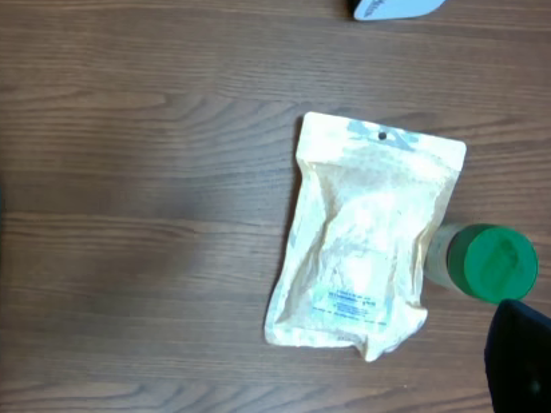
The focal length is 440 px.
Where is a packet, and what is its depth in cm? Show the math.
Location: (380, 171)
Edge pixels: (344, 346), (385, 127)
Size in the image = √((385 - 344)² + (346 - 127)²) = 223 px
Physical size ≈ 21.7 cm
Distance = focal length × physical size / size in the image = 440 × 21.7 / 223 = 42.8 cm
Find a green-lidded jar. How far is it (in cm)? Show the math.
Location: (480, 254)
Edge pixels: (471, 296), (494, 226)
Size in the image = √((494 - 471)² + (296 - 226)²) = 74 px
Physical size ≈ 6.2 cm
Distance = focal length × physical size / size in the image = 440 × 6.2 / 74 = 36.9 cm
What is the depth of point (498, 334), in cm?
8.8
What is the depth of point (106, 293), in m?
0.421
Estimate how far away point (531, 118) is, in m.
0.456
